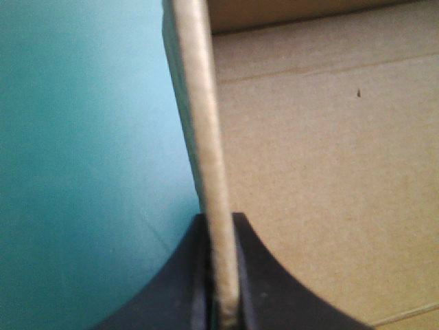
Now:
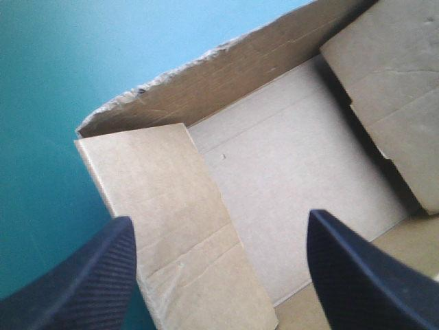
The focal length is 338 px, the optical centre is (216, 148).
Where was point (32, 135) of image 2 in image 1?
[82, 173]
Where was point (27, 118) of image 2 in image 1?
[82, 156]
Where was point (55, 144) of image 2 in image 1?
[102, 188]
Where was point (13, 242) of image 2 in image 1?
[30, 280]
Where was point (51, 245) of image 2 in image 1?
[68, 293]
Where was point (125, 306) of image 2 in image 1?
on the gripper
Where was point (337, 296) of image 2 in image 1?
on the gripper
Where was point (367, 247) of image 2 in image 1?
on the gripper
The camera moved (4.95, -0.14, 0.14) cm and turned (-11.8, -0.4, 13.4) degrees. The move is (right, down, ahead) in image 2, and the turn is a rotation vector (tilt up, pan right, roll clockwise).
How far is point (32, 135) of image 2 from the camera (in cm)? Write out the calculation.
Match in image 1: (82, 173)
Lens distortion: small
Corrected for the turn = (82, 173) rotated by (11.8, 0.4, -13.4) degrees = (86, 134)
Shift in x = 86 - 32 = 54 px
Pixels from centre = 86 - 216 = -130 px
Depth = (focal length × move right - pixels from centre × move ahead) / shift = (338 × 4.95 - (-130) × 0.14) / 54 = (1673.1 - (-18.2)) / 54 = 1691.3 / 54 = 31.3 cm
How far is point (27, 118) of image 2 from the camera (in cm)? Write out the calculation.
Match in image 1: (82, 156)
Lens distortion: small
Corrected for the turn = (82, 156) rotated by (11.8, 0.4, -13.4) degrees = (81, 117)
Shift in x = 81 - 27 = 54 px
Pixels from centre = 81 - 216 = -135 px
Depth = (focal length × move right - pixels from centre × move ahead) / shift = (338 × 4.95 - (-135) × 0.14) / 54 = (1673.1 - (-18.9)) / 54 = 1692 / 54 = 31.3 cm
